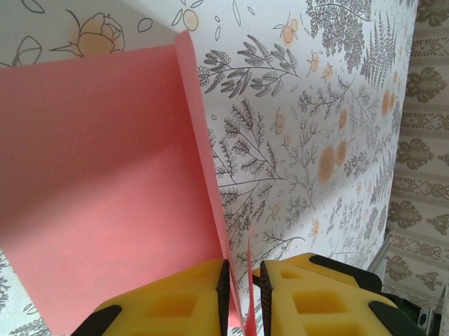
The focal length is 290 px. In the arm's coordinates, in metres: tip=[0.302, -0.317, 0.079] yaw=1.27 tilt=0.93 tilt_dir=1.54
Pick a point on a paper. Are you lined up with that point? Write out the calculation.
Paper: pixel (104, 159)
Spot straight below the gripper: (137, 224)
Gap right in the picture ≈ -0.012 m
Gap up in the picture ≈ 0.033 m
Picture right, in the arm's axes = (cos(yaw), sin(yaw)) = (cos(1.27), sin(1.27)) = (0.296, 0.955)
Picture up, in the arm's axes = (-sin(yaw), cos(yaw)) = (-0.955, 0.296)
Move = gap right × picture right + gap up × picture up = -0.012 × (0.296, 0.955) + 0.033 × (-0.955, 0.296) = (-0.035, -0.002) m
New position = tip + move = (0.302, -0.317) + (-0.035, -0.002) = (0.267, -0.319) m
Distance to move = √((-0.035)² + (-0.002)²) = 0.035 m
Lined up (within 0.02 m)? 0.035 ≥ 0.02, so no
